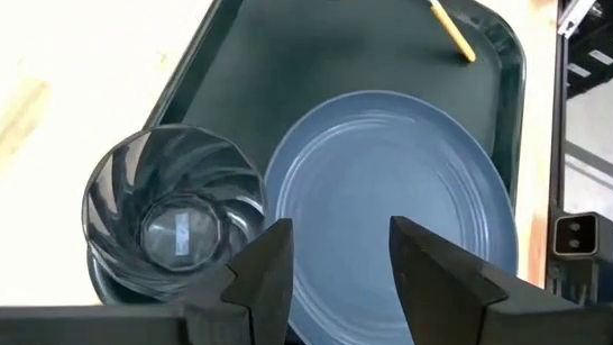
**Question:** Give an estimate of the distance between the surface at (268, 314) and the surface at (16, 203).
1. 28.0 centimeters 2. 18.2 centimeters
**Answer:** 1. 28.0 centimeters

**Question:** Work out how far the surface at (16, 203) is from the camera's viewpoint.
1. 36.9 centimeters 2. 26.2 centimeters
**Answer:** 2. 26.2 centimeters

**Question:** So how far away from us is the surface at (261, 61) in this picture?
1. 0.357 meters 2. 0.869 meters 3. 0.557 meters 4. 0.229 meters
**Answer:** 1. 0.357 meters

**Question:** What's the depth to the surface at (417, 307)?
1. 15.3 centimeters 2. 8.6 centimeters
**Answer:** 2. 8.6 centimeters

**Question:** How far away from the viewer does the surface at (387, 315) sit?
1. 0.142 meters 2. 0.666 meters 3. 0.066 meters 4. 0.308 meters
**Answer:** 4. 0.308 meters

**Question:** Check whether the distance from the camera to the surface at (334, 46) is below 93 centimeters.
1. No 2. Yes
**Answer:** 2. Yes

